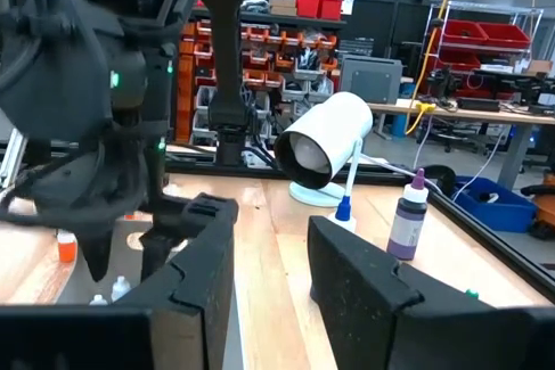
(1) Relative to my fingertips, how far to the side is the purple bottle, in inches? Answer in JSON. Positive means right.
Solution: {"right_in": 7.6}
(2) Estimate the camera's range to the purple bottle. [inches] Answer in JSON.
Solution: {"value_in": 17.1}
